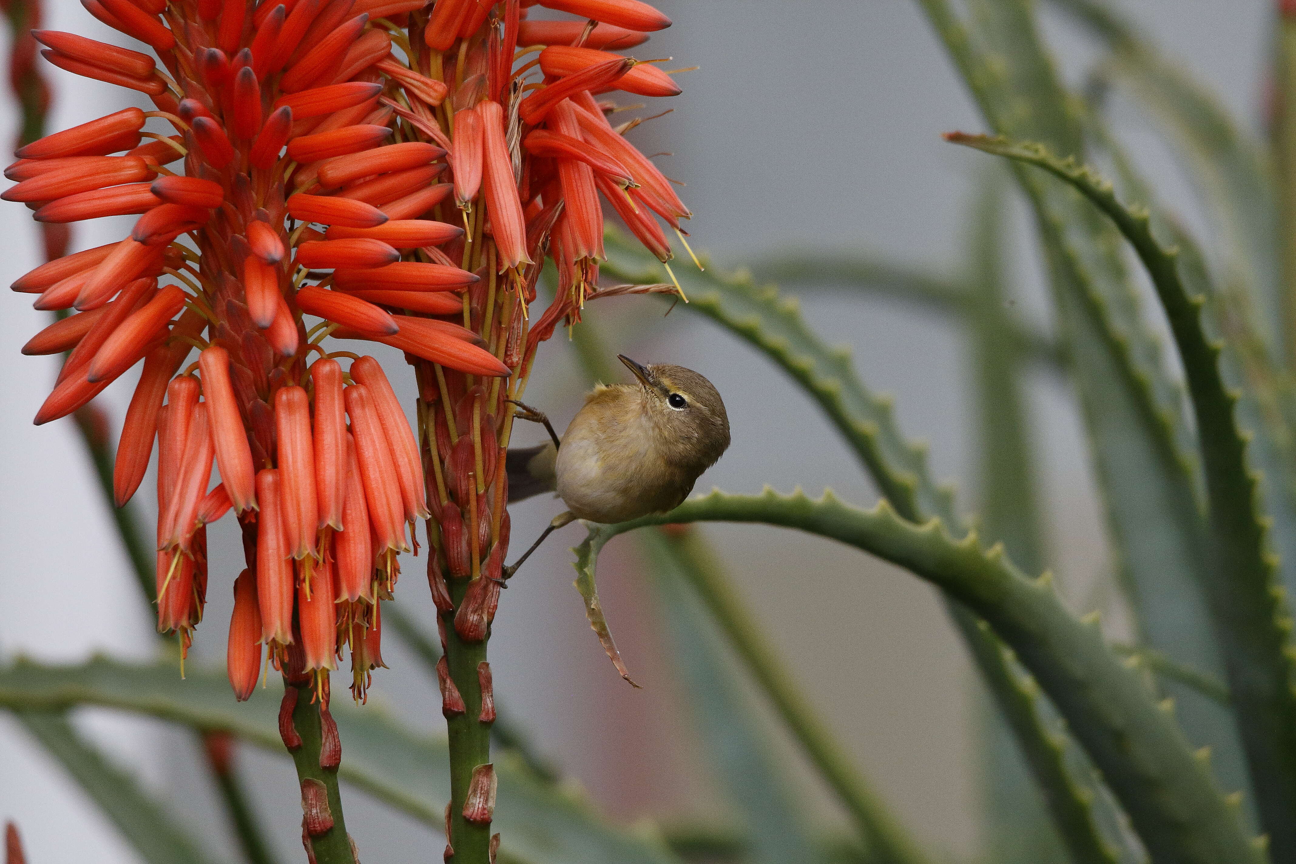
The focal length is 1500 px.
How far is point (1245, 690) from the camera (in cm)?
43.7
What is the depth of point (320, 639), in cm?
29.3
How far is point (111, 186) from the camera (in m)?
0.296
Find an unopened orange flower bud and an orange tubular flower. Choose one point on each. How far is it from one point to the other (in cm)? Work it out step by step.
Unopened orange flower bud: pixel (502, 189), depth ~ 30.0 cm
Orange tubular flower: pixel (296, 470), depth ~ 28.9 cm
Gap in the image plane ~ 6.8 cm
Depth gap = 30.0 - 28.9 = 1.1 cm
Straight-line distance = sqrt(gap in the image plane**2 + depth gap**2) = sqrt(6.8**2 + 1.1**2) = 6.9 cm
